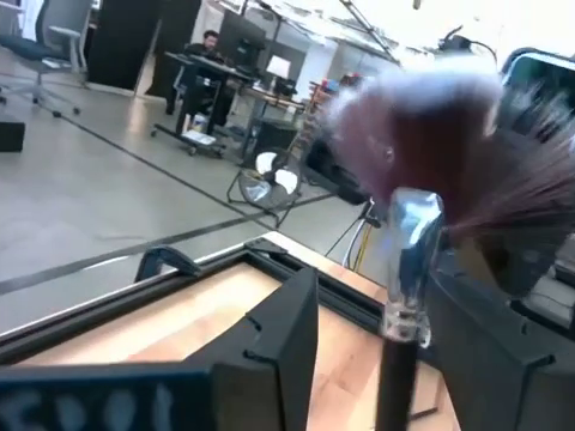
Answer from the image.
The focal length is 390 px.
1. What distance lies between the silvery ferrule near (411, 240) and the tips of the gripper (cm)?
1.9
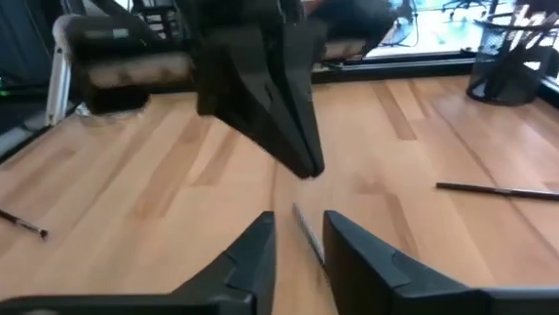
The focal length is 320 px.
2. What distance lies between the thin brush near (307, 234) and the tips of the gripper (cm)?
16.0
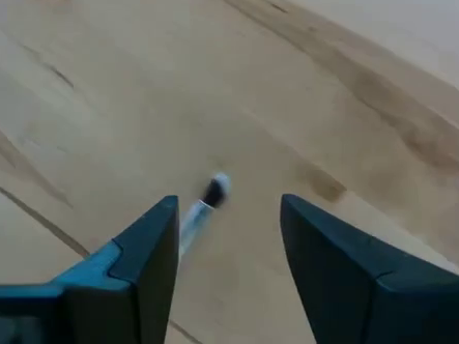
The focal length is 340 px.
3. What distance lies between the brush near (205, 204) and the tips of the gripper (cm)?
2.9
